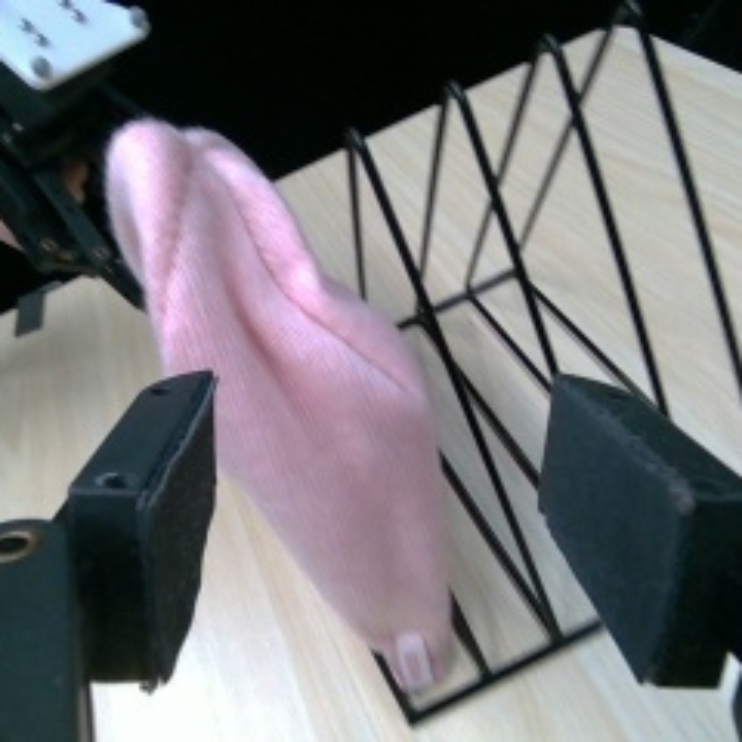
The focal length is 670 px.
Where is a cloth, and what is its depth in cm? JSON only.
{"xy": [326, 440], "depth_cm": 17.2}
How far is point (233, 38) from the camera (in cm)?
99.9
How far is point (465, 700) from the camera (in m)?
0.25
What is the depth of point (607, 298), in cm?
34.3
